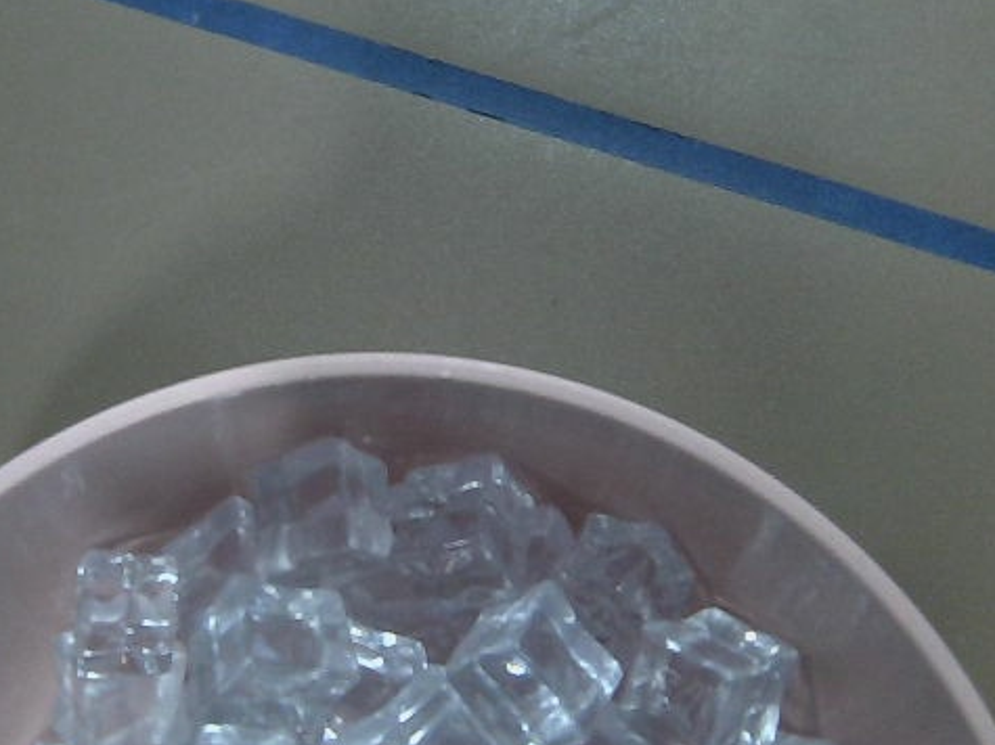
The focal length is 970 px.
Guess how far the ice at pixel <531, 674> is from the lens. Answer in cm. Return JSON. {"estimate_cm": 18.3}
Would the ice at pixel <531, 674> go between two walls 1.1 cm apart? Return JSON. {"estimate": false}
